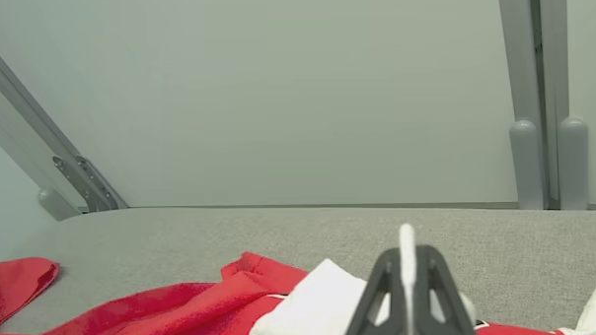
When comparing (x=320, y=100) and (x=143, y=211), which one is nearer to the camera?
(x=143, y=211)

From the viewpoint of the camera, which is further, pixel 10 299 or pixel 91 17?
pixel 91 17

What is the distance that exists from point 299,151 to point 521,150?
399 mm

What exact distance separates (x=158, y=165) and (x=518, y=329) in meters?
0.97

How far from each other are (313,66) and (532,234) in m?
0.51

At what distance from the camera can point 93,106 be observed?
110.4 centimetres

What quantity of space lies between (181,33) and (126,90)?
0.710 feet

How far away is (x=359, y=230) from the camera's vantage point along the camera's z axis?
437 millimetres

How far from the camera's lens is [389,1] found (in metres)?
0.67

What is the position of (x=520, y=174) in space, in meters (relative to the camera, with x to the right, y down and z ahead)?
(0.353, 0.009, 0.734)

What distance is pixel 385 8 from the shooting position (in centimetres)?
68.1

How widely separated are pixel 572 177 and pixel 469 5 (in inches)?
12.02

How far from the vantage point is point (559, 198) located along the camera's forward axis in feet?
2.42

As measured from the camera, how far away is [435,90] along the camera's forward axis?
28.34 inches

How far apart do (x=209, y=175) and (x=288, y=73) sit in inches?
14.17

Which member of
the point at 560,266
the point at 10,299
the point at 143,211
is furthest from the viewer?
the point at 143,211

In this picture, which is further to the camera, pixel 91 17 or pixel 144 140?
pixel 144 140

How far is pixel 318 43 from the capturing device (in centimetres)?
76.4

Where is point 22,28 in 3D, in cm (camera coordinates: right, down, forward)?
(-50.3, -25.4, 102.8)

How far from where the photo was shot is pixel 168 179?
1.17 m

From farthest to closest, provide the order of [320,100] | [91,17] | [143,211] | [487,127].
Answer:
[91,17] > [320,100] > [487,127] > [143,211]

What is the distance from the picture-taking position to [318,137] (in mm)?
880

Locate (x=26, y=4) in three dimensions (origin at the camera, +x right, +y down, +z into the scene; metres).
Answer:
(-0.472, -0.284, 0.983)
